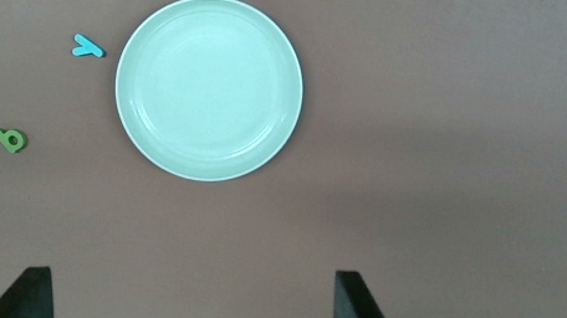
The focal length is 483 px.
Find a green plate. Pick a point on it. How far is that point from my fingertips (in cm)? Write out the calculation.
Where the fingertips would meet: pixel (197, 281), depth: about 16.4 cm
Green plate: pixel (210, 87), depth: about 53.0 cm
Forward = object depth - fingertip depth = 53.0 - 16.4 = 36.6 cm
Right of the fingertips: about -1.0 cm
Down from the fingertips: about -8.0 cm
Straight-line distance = sqrt(forward^2 + right^2 + down^2) = sqrt(36.6^2 + (-1.0)^2 + (-8.0)^2) = 37.5 cm
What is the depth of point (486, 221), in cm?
55.8
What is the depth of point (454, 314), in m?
0.580
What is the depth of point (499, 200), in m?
0.553
